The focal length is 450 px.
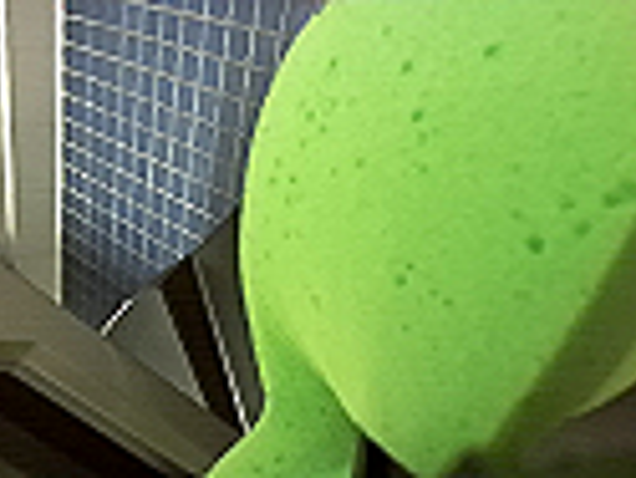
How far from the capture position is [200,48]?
0.709 metres

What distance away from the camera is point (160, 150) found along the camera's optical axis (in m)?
0.821

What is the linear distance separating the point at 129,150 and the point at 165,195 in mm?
127

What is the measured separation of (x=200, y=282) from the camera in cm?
46.6

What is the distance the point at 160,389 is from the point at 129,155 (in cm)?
73.7

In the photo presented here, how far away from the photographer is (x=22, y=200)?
1.018m

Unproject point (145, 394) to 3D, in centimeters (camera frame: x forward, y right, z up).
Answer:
(23.7, -9.1, -8.2)

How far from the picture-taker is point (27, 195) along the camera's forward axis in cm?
102.0

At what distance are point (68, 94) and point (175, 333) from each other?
0.770 m

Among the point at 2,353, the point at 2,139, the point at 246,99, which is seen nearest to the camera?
the point at 2,353

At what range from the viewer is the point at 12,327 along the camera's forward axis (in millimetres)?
218

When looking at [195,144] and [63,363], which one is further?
[195,144]

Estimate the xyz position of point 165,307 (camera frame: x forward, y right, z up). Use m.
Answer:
(0.449, -0.152, -0.069)

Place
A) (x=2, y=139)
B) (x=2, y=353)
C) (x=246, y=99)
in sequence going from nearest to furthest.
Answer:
(x=2, y=353) → (x=246, y=99) → (x=2, y=139)

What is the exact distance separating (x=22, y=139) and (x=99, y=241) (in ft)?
0.861

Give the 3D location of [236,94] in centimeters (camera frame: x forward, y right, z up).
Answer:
(68.4, -12.3, 22.1)

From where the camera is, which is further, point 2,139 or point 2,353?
point 2,139

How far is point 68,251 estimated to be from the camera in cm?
110.2

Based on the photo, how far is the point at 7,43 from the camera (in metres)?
0.884

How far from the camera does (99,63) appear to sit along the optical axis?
2.884 feet

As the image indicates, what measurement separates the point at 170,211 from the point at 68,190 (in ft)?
1.231

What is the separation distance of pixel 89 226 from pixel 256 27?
0.641 m
